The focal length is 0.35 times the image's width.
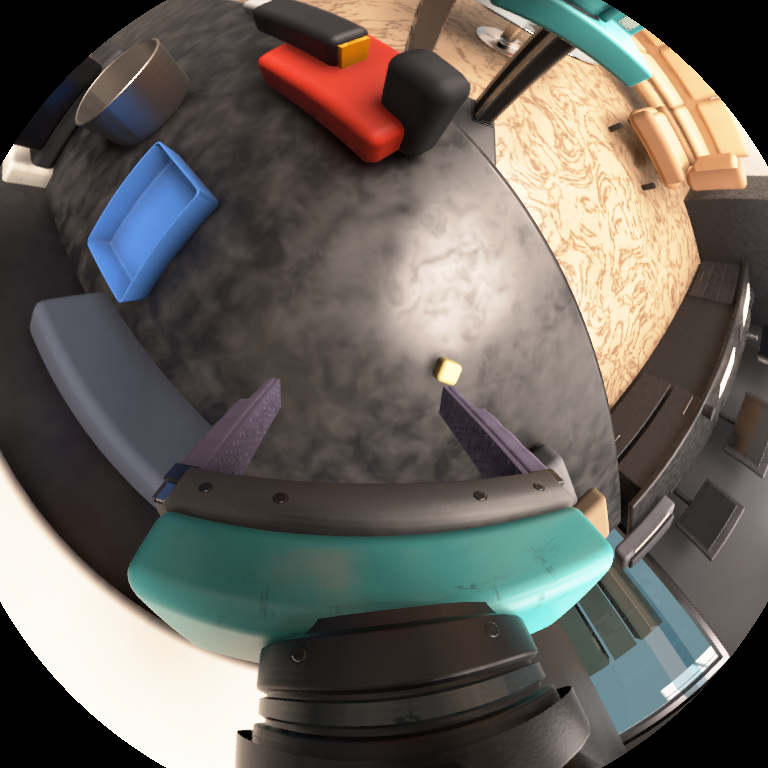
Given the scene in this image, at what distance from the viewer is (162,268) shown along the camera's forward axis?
219mm

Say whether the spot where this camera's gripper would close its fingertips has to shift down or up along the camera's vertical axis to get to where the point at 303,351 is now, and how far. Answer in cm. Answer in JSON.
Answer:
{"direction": "up", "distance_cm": 4.6}

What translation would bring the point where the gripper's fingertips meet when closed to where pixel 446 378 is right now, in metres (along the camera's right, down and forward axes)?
(0.086, -0.016, 0.081)

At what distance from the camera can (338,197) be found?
23.5cm

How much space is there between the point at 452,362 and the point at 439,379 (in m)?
0.02

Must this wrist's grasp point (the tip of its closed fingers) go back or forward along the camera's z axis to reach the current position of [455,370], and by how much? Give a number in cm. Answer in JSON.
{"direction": "forward", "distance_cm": 7.9}

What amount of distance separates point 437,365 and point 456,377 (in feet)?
0.08

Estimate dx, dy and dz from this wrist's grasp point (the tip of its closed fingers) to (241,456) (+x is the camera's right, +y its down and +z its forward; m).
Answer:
(-0.053, 0.026, -0.091)

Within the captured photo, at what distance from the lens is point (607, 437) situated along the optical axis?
40.3 centimetres

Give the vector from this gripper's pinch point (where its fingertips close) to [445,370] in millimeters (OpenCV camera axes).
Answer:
(84, -25, 78)

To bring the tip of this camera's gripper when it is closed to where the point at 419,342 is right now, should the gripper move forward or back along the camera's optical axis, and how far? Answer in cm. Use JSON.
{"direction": "forward", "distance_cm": 9.1}

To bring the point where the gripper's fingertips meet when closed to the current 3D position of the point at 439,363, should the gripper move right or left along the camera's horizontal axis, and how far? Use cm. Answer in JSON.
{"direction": "right", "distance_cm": 7.9}

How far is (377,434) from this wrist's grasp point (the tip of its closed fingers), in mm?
134

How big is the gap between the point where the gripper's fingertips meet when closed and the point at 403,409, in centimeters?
12.4

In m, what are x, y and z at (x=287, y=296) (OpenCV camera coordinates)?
(-0.104, -0.095, 0.264)

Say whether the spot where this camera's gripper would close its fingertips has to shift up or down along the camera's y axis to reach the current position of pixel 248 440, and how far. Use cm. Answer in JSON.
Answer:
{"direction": "down", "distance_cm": 2.0}

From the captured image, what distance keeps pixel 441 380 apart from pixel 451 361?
24 millimetres

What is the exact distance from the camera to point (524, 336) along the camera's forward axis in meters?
0.31

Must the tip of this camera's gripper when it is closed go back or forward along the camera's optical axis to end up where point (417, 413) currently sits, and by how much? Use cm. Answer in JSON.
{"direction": "forward", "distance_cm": 12.0}

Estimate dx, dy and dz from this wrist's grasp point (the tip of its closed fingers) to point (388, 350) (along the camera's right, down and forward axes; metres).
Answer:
(0.022, -0.048, 0.090)
